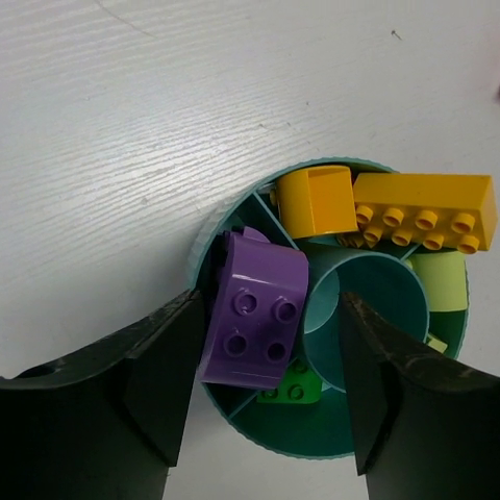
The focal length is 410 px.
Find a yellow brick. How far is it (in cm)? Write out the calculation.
Position in the image: (439, 210)
Edges: (357, 211), (496, 215)
Apparent size = √((496 − 357)² + (215 − 211)²) = 139 px
True size ≈ 6.3 cm
Depth = focal length × true size ÷ apparent size = 410 × 6.3 ÷ 139 = 18.6 cm
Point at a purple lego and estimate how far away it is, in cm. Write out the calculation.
Position in the image: (257, 309)
Edges: (241, 386), (270, 243)
Apparent size = √((270 − 241)² + (386 − 243)²) = 146 px
True size ≈ 5.8 cm
Depth = focal length × true size ÷ apparent size = 410 × 5.8 ÷ 146 = 16.3 cm
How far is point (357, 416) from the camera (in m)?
0.110
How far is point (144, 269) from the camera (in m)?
0.260
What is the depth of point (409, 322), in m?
0.192
